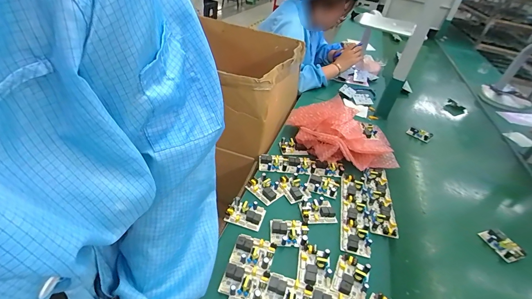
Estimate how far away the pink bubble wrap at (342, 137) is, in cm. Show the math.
Endpoints: (309, 104), (389, 168)
Actual span ≈ 32.1 cm
Apparent span = √((389 − 309)² + (168 − 104)²) = 102 px
Focal length ≈ 280 px
Distance from the camera = focal length × actual span / apparent span = 280 × 32.1 / 102 = 88.1 cm
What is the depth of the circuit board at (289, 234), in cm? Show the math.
Endpoints: (270, 233), (308, 233)
Actual span ≈ 8.1 cm
Apparent span = 308 − 270 = 38 px
Distance from the camera = focal length × actual span / apparent span = 280 × 8.1 / 38 = 59.7 cm
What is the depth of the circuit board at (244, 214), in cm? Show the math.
Endpoints: (227, 208), (263, 220)
Actual span ≈ 8.4 cm
Apparent span = √((263 − 227)² + (220 − 208)²) = 38 px
Distance from the camera = focal length × actual span / apparent span = 280 × 8.4 / 38 = 61.9 cm
